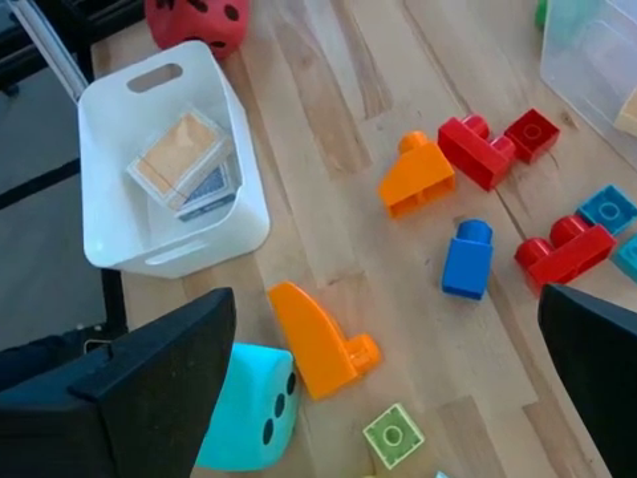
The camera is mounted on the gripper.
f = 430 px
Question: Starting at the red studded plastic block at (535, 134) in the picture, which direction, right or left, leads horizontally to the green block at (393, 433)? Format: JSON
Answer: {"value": "left"}

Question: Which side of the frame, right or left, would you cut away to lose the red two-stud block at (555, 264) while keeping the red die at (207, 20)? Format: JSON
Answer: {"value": "right"}

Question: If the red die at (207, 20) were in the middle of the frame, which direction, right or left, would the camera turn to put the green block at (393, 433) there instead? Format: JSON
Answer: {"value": "right"}

